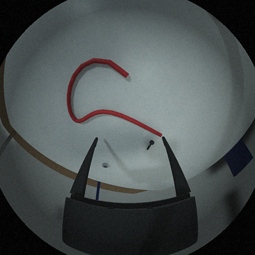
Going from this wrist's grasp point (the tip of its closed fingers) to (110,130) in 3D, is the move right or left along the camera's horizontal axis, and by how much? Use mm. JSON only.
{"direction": "left", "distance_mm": 34}

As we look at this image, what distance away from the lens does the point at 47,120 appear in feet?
0.44

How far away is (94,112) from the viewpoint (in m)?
0.12

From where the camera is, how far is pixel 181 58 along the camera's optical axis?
0.08 metres

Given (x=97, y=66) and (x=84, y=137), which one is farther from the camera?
(x=84, y=137)

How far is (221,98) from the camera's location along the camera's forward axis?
0.339 feet

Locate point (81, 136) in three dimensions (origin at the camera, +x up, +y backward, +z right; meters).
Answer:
(-0.019, -0.162, -0.092)

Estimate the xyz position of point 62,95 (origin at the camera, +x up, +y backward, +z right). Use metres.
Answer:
(0.051, -0.107, -0.105)

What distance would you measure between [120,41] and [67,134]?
19.2 centimetres

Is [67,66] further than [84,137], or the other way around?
[84,137]

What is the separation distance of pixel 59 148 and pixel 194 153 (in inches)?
16.34

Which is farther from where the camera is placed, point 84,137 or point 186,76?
point 84,137

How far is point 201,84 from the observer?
0.314 ft

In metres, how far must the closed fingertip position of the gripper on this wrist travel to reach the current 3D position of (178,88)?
0.11

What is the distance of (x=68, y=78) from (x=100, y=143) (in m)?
0.14

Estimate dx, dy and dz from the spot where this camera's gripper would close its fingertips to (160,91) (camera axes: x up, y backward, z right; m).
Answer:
(0.067, 0.031, 0.043)

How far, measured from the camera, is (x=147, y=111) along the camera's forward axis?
0.428 feet

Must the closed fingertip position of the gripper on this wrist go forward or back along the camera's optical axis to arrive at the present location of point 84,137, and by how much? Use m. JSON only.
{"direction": "forward", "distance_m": 0.022}

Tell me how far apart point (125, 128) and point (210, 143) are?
0.30 m

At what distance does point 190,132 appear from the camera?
160 mm

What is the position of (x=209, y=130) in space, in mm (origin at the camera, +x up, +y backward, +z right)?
(-9, -161, 219)

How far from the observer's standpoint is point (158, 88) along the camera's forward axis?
0.11 meters

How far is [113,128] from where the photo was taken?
150 millimetres

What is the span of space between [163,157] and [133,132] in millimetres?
129

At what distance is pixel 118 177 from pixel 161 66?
359mm
